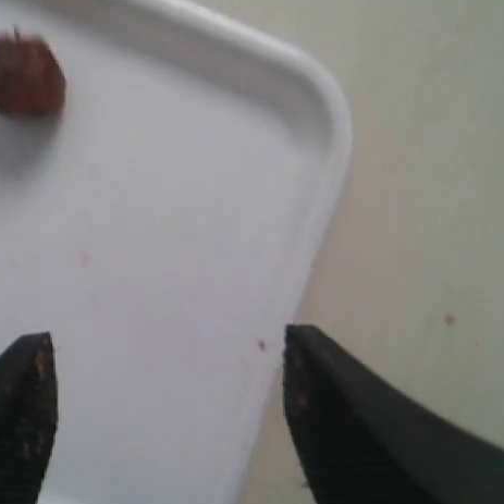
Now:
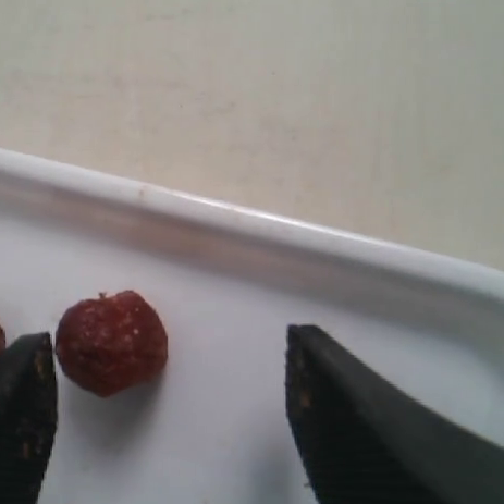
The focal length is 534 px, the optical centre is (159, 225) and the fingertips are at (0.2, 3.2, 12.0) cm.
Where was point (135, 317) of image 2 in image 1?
[42, 56]
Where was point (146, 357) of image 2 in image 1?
[49, 87]
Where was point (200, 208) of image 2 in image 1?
out of view
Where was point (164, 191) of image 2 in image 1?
out of view
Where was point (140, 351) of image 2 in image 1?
[45, 80]
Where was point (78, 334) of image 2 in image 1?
out of view
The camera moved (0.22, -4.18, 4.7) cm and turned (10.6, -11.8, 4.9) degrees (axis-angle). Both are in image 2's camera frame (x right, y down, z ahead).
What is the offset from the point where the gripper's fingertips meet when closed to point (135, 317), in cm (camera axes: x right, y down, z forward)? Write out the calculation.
Same point in image 1: (42, 56)
Lens distortion: small
Corrected for the turn = (42, 56) rotated by (-10.6, 11.8, -4.9) degrees = (147, 168)
Shift in y = 168 − 317 = -149 px
Pixels from centre = 168 − 225 = -57 px
Depth = (focal length × move down − pixels from centre × move ahead) ÷ shift = (534 × (-4.18) − (-57) × 4.7) ÷ (-149) = (-2232.12 − (-267.9)) ÷ (-149) = -1964.22 ÷ (-149) = 13.2 cm
Right of the camera = (x − centre x) × depth ÷ focal length = (135 − 159) × 13.2 ÷ 534 = -0.6 cm
Down from the camera = (y − centre y) × depth ÷ focal length = (317 − 225) × 13.2 ÷ 534 = 2.3 cm
Offset = (right, down, depth) − fingertips = (-0.6, 2.3, 13.2) − (0.2, 3.2, 12.0) = (-0.8, -0.9, 1.2) cm
If I closed now, would that point be between the fingertips? maybe
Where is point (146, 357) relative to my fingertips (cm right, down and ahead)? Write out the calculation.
Same point in image 1: (49, 87)
Lens distortion: small
Corrected for the turn = (49, 87) rotated by (-10.6, 11.8, -4.9) degrees = (156, 195)
Shift in y = 195 − 357 = -162 px
Pixels from centre = 195 − 225 = -30 px
Depth = (focal length × move down − pixels from centre × move ahead) ÷ shift = (534 × (-4.18) − (-30) × 4.7) ÷ (-162) = (-2232.12 − (-141)) ÷ (-162) = -2091.12 ÷ (-162) = 12.9 cm
Right of the camera = (x − centre x) × depth ÷ focal length = (146 − 159) × 12.9 ÷ 534 = -0.3 cm
Down from the camera = (y − centre y) × depth ÷ focal length = (357 − 225) × 12.9 ÷ 534 = 3.2 cm
Offset = (right, down, depth) − fingertips = (-0.3, 3.2, 12.9) − (0.2, 3.2, 12.0) = (-0.5, 0.0, 0.9) cm
If I closed now, would that point be between the fingertips? maybe
